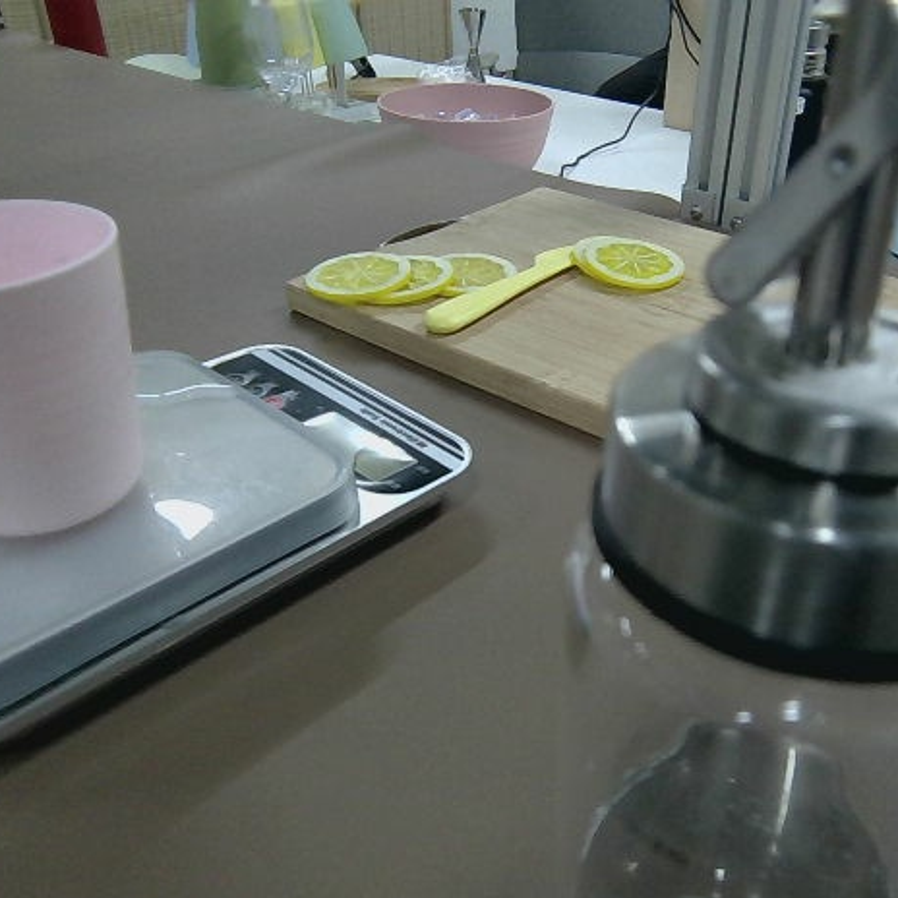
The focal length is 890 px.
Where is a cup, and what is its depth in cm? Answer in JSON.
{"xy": [39, 366], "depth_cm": 24.1}
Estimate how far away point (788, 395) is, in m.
0.092
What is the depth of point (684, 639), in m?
0.103
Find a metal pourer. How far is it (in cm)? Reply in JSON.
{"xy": [829, 498], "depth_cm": 9.1}
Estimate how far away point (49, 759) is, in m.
0.254
